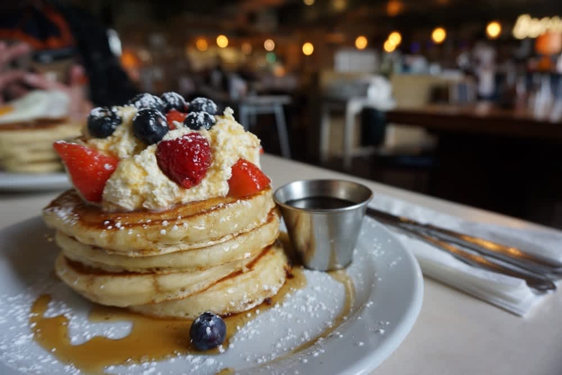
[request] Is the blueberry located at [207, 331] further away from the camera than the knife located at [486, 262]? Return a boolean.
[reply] false
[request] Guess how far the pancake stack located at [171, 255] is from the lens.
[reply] 25.2 cm.
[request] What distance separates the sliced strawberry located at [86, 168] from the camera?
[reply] I'd say 26.0 cm.
